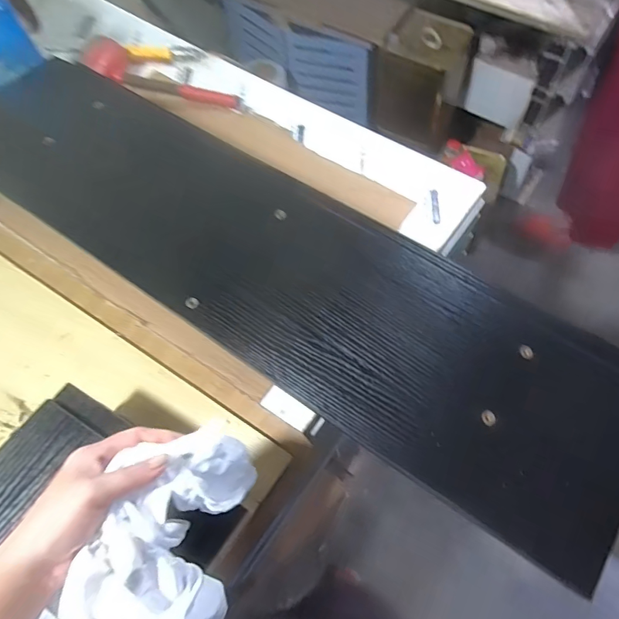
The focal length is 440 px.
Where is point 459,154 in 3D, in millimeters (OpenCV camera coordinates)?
(567, -563, 1578)

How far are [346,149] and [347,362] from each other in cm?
54.3

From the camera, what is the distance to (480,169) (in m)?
1.553

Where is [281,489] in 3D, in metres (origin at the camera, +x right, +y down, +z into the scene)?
(-0.031, 0.241, 0.578)

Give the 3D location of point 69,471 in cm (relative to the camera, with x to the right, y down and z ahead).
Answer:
(-18.9, 13.3, 38.0)

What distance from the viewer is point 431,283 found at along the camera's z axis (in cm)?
48.6

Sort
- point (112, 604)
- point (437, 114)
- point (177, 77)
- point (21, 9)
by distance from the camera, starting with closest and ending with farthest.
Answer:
1. point (112, 604)
2. point (21, 9)
3. point (177, 77)
4. point (437, 114)

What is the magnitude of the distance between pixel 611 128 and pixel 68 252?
1.469 m

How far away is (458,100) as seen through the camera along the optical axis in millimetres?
1611

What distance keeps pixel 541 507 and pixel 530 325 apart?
0.184 metres

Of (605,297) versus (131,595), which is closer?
(131,595)

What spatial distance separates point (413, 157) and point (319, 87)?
96.8 cm

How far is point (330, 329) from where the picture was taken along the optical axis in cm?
47.7

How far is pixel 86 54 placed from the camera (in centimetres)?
91.9

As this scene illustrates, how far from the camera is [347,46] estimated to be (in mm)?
1569

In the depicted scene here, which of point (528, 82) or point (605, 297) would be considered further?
point (605, 297)

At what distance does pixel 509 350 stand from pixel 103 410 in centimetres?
46.4

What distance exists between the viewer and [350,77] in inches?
63.89

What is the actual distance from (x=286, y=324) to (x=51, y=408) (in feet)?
0.932

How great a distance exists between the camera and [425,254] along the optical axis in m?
0.531

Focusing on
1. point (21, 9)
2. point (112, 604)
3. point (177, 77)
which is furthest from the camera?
point (177, 77)

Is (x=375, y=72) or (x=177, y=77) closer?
(x=177, y=77)

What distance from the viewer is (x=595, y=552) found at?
33.9cm
